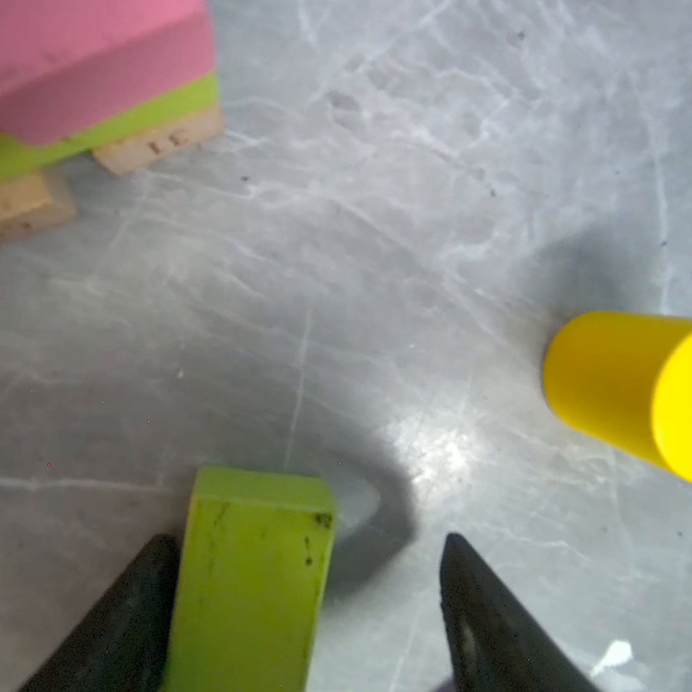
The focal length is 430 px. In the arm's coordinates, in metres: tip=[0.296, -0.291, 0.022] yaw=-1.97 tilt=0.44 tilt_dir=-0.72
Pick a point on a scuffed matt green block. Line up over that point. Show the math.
Scuffed matt green block: at (249, 600)
Where the gripper would land: (305, 562)
Gap right in the picture ≈ -0.012 m
Gap up in the picture ≈ -0.002 m
Picture right, in the arm's axes = (cos(yaw), sin(yaw)) = (cos(-1.97), sin(-1.97)) = (-0.389, -0.921)
Picture up, in the arm's axes = (-sin(yaw), cos(yaw)) = (0.921, -0.389)
Move = gap right × picture right + gap up × picture up = -0.012 × (-0.389, -0.921) + (-0.002) × (0.921, -0.389) = (0.003, 0.012) m
Target = tip + move = (0.296, -0.291) + (0.003, 0.012) = (0.299, -0.279) m
Length of the move = √(0.003² + 0.012²) = 0.012 m
Lined up before moving (within 0.02 m)? 0.012 < 0.02, so yes
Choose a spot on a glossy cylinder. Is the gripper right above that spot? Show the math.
Glossy cylinder: at (662, 397)
Where the gripper would land: (305, 562)
Gap right in the picture ≈ 0.064 m
Gap up in the picture ≈ 0.037 m
Picture right, in the arm's axes = (cos(yaw), sin(yaw)) = (cos(-1.97), sin(-1.97)) = (-0.389, -0.921)
Picture up, in the arm's axes = (-sin(yaw), cos(yaw)) = (0.921, -0.389)
Move = gap right × picture right + gap up × picture up = 0.064 × (-0.389, -0.921) + 0.037 × (0.921, -0.389) = (0.009, -0.073) m
Target = tip + move = (0.296, -0.291) + (0.009, -0.073) = (0.305, -0.364) m
Length of the move = √(0.009² + (-0.073)²) = 0.074 m
Lined up (within 0.02 m)? 0.074 ≥ 0.02, so no
